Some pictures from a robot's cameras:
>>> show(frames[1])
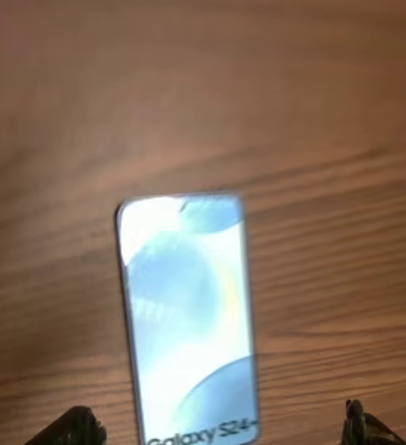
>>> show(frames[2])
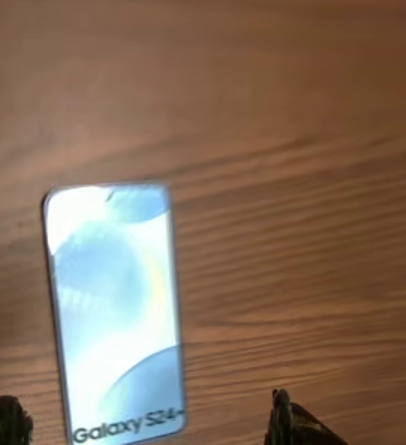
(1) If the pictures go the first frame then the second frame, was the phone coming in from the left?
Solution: No.
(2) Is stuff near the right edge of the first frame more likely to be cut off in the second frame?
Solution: No.
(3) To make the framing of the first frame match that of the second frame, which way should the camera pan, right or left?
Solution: Right.
